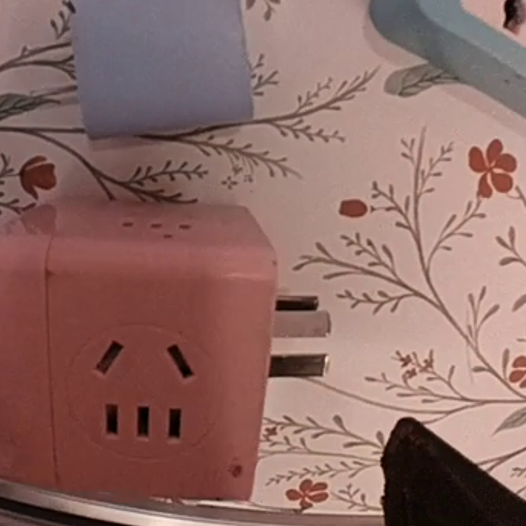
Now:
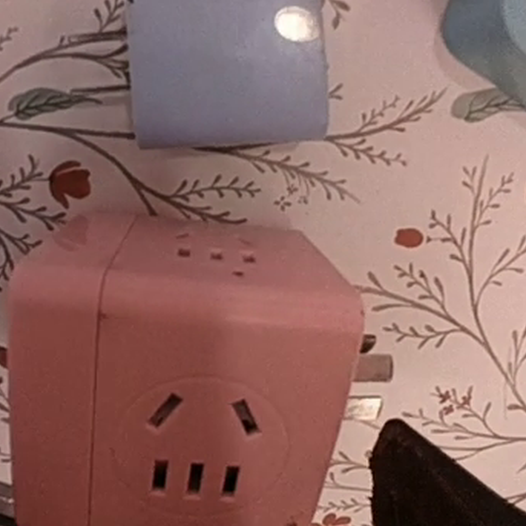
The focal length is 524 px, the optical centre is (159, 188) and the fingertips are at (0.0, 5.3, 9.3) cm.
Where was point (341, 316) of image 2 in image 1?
[256, 265]
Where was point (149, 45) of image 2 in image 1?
[91, 47]
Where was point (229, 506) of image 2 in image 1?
[176, 448]
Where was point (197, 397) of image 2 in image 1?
[135, 344]
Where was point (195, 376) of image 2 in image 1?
[132, 324]
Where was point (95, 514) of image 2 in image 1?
[60, 460]
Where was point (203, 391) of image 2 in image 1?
[140, 338]
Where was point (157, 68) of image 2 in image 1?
[99, 66]
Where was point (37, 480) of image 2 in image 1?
[8, 430]
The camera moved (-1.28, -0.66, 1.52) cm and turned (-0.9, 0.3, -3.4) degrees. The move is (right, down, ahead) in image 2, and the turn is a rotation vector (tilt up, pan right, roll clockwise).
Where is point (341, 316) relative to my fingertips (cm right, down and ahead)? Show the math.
Same point in image 1: (256, 265)
Lens distortion: too large to triangulate
Estimated depth ≈ 7.8 cm
Right of the camera ≈ 2.9 cm
Down from the camera ≈ 2.0 cm
Offset = (right, down, depth) − fingertips = (2.9, 2.0, 7.8) − (0.0, 5.3, 9.3) = (2.9, -3.3, -1.5) cm
Between the fingers? no
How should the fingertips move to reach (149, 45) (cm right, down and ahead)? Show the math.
Same point in image 1: (91, 47)
Lens distortion: small
Without the rotation = (91, 47) rotated by (0.9, -0.3, 3.4) degrees = (97, 34)
Disparity in x = 97 − 149 = -52 px
Pixels from centre = 97 − 159 = -62 px
Depth = (focal length × move right − pixels from centre × move ahead) ÷ disparity = (524 × (-1.28) − (-62) × 1.52) ÷ (-52) = (-670.72 − (-94.24)) ÷ (-52) = -576.48 ÷ (-52) = 11.1 cm
Right of the camera = (x − centre x) × depth ÷ focal length = (149 − 159) × 11.1 ÷ 524 = -0.2 cm
Down from the camera = (y − centre y) × depth ÷ focal length = (45 − 188) × 11.1 ÷ 524 = -3.0 cm
Offset = (right, down, depth) − fingertips = (-0.2, -3.0, 11.1) − (0.0, 5.3, 9.3) = (-0.2, -8.3, 1.8) cm
Between the fingers? no
